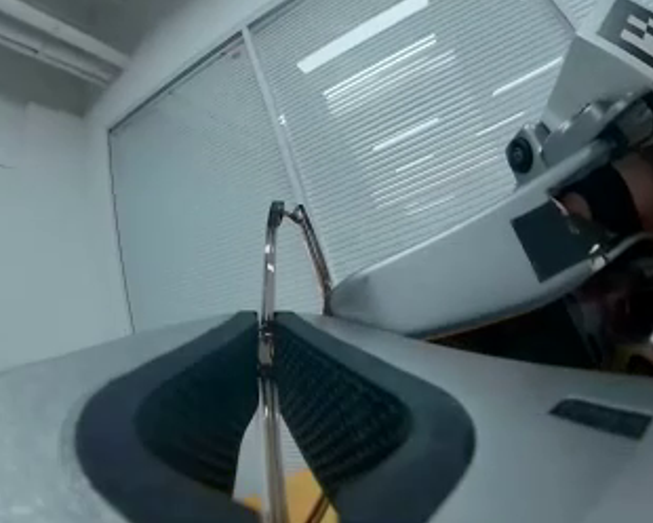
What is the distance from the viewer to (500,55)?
858 millimetres

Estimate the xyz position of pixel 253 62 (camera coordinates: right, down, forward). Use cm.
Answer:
(-29.1, -83.5, 113.6)

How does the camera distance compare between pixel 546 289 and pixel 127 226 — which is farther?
pixel 127 226

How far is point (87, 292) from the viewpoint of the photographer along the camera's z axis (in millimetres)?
1494

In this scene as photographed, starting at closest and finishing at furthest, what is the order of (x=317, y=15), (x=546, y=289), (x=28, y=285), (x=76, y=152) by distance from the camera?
(x=546, y=289), (x=317, y=15), (x=28, y=285), (x=76, y=152)

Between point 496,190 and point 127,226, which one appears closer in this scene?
point 496,190

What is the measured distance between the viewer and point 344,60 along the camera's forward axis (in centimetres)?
102.9

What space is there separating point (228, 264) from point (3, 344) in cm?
114.0

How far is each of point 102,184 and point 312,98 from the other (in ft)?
4.46

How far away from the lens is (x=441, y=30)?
2.967 feet

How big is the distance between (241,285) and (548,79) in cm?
130.2

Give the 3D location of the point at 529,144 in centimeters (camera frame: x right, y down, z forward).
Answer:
(10.2, -5.0, 14.1)

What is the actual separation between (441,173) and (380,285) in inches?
38.52

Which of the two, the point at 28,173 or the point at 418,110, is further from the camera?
the point at 28,173

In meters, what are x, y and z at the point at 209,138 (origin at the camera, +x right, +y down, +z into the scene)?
(-0.512, -0.529, 1.257)

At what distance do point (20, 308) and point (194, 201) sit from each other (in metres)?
1.03

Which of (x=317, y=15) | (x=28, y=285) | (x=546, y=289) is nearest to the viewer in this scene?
(x=546, y=289)

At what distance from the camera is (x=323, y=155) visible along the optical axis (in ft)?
3.60

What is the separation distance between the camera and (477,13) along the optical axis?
2.801ft

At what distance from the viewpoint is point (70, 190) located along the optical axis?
1484 mm

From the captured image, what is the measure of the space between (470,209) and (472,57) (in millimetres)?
501

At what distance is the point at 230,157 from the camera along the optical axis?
1225 millimetres

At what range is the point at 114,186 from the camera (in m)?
1.52
